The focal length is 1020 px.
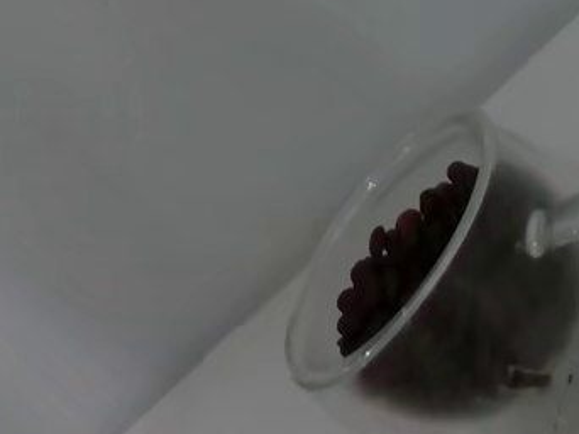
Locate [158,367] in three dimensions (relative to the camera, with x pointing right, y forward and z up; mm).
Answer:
(-83, 658, -95)

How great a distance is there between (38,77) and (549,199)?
0.33 m

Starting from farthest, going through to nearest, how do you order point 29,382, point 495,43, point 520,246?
point 29,382, point 495,43, point 520,246

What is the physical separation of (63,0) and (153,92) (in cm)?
6.2

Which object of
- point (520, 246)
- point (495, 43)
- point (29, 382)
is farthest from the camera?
point (29, 382)

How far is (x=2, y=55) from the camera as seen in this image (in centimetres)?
51.3

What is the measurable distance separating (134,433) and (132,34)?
0.30 metres

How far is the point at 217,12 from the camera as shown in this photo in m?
0.49

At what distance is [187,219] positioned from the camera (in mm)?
574

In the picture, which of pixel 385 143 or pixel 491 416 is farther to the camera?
pixel 385 143

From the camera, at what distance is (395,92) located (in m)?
0.51

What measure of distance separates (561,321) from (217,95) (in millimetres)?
292

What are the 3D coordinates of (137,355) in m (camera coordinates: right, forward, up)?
(-0.095, 0.651, -0.087)

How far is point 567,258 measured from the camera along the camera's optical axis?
250 mm

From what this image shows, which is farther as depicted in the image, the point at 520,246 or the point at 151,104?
the point at 151,104

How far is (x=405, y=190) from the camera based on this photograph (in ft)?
1.03

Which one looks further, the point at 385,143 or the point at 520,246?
the point at 385,143

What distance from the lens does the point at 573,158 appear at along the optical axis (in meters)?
0.39

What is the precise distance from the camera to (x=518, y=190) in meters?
0.25

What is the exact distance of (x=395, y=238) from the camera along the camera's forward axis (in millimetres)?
312

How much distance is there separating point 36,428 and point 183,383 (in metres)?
0.12

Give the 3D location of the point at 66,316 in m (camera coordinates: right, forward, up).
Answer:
(-0.136, 0.633, -0.060)

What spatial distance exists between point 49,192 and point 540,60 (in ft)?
0.90
